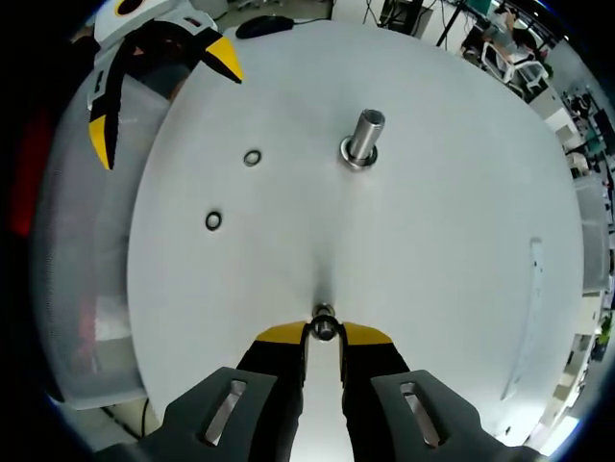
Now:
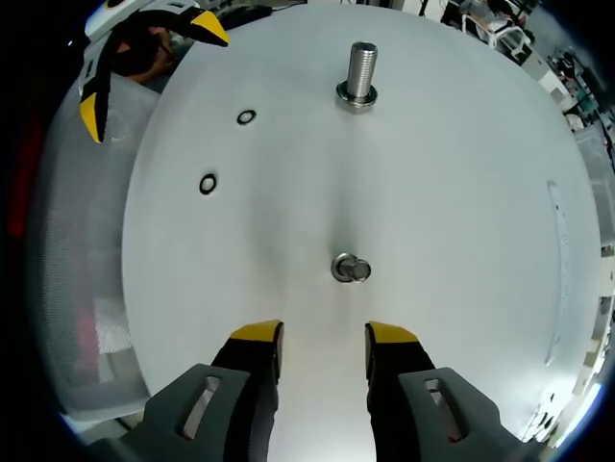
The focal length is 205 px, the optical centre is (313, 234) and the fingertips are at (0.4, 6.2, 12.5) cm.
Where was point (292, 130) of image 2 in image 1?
[294, 183]
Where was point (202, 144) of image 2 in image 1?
[208, 177]
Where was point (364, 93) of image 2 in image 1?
[365, 156]
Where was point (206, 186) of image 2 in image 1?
[212, 223]
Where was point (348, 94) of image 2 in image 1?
[349, 155]
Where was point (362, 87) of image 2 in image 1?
[364, 151]
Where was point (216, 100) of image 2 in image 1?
[224, 134]
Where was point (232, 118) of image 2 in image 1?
[238, 157]
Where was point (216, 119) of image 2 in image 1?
[223, 153]
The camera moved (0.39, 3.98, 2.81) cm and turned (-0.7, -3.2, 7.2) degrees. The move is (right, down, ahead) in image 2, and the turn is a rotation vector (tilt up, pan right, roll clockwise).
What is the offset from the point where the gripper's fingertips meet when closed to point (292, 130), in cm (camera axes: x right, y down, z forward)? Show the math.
Same point in image 1: (294, 183)
Lens distortion: too large to triangulate
Depth ≈ 15.8 cm
Right of the camera ≈ -1.8 cm
Down from the camera ≈ -8.8 cm
From the fingertips = (right, down, depth) − fingertips = (-1.8, -8.8, 15.8) − (0.4, 6.2, 12.5) = (-2.2, -15.0, 3.3) cm
Would closing now pinch that exact spot? no
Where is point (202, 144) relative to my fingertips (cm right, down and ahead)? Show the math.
Same point in image 1: (208, 177)
Lens distortion: too large to triangulate
Depth ≈ 16.2 cm
Right of the camera ≈ -10.7 cm
Down from the camera ≈ -8.6 cm
From the fingertips = (right, down, depth) − fingertips = (-10.7, -8.6, 16.2) − (0.4, 6.2, 12.5) = (-11.1, -14.8, 3.7) cm
Would closing now pinch that exact spot? no
